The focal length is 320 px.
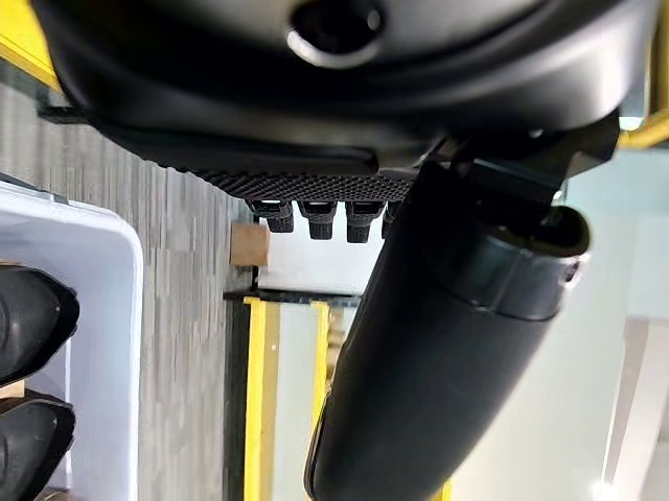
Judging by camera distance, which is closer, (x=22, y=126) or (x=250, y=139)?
(x=250, y=139)

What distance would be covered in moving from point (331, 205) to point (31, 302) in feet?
1.41

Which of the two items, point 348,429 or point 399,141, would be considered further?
point 348,429

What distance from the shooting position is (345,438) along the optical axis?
94 millimetres

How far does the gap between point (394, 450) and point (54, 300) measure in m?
0.49

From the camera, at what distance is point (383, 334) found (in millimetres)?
82

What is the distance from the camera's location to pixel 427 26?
43 mm

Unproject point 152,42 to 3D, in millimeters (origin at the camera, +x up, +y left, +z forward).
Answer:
(33, 30, 47)

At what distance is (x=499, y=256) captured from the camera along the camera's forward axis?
0.205ft

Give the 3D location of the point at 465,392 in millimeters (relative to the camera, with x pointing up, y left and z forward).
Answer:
(-32, -29, 79)

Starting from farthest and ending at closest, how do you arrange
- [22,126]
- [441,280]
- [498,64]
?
[22,126] → [441,280] → [498,64]

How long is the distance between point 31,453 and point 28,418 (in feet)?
0.14

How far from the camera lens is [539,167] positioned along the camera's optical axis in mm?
60

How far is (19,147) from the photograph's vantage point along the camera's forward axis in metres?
0.70

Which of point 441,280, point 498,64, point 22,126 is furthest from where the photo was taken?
point 22,126

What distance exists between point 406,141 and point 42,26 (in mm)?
61

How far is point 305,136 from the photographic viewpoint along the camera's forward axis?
0.06 metres

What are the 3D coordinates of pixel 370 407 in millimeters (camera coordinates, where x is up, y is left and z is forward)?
(-40, -6, 89)

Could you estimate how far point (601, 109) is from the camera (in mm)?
53

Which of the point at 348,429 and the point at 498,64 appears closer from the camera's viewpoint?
the point at 498,64

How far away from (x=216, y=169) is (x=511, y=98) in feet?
0.21

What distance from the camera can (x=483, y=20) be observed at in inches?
1.70

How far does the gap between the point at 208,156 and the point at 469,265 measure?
2.35 inches
